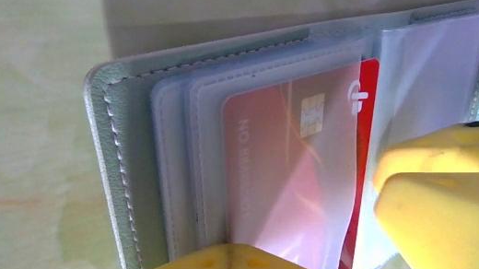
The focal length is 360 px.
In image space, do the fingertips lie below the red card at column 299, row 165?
Yes.
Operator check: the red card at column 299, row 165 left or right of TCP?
Right, as far as I can tell.
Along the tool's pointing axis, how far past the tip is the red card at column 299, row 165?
0.5 inches in the pointing direction.
